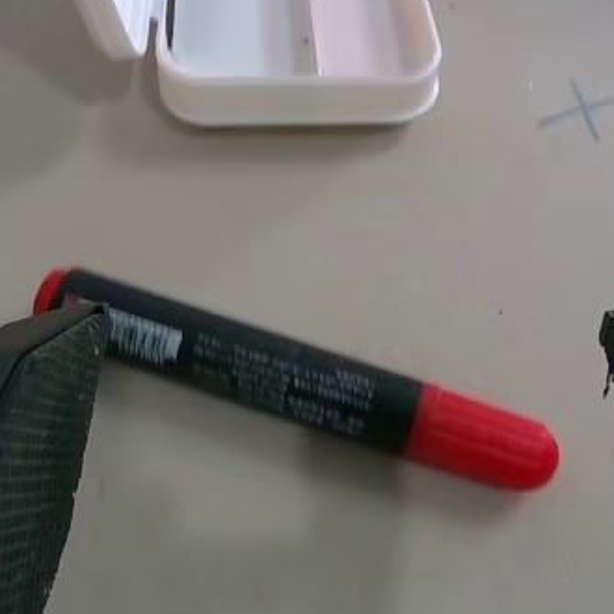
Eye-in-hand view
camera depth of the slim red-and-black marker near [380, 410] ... 0.156m.
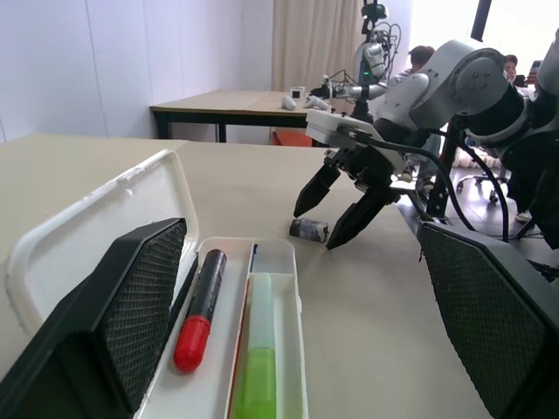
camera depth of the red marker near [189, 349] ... 0.211m.
